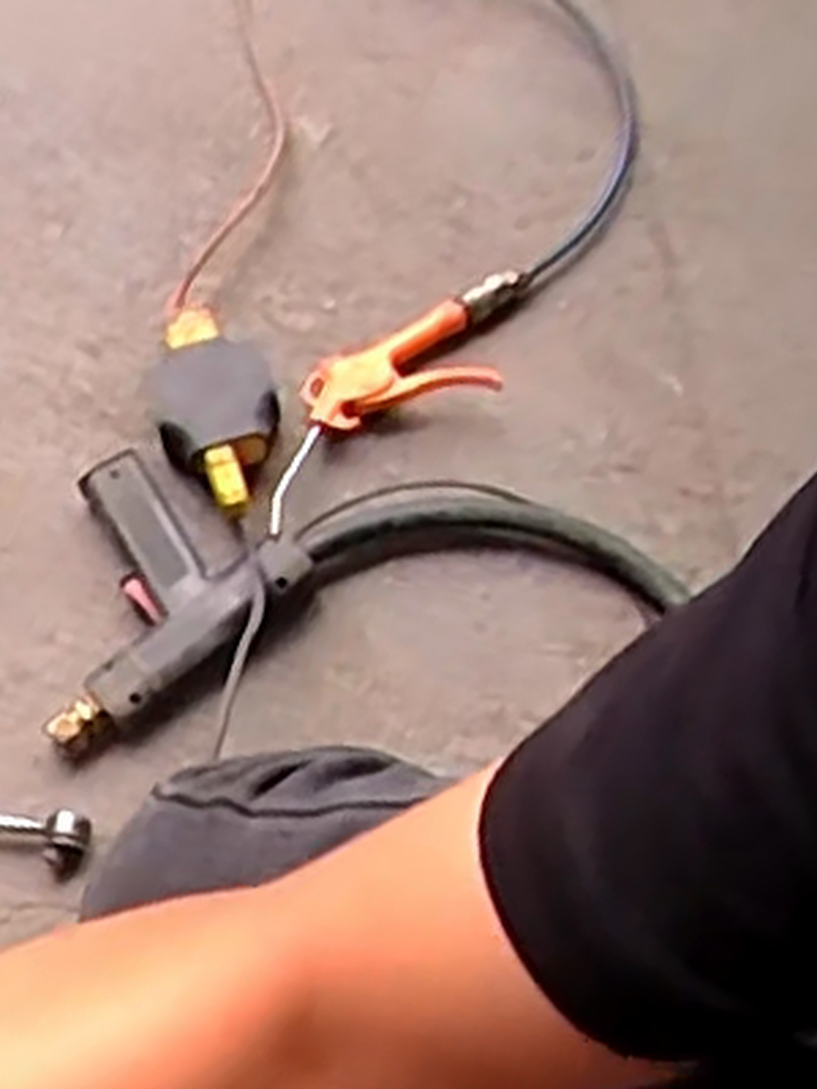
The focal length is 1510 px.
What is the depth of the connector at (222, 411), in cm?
105.7
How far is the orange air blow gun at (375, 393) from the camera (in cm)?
105.6
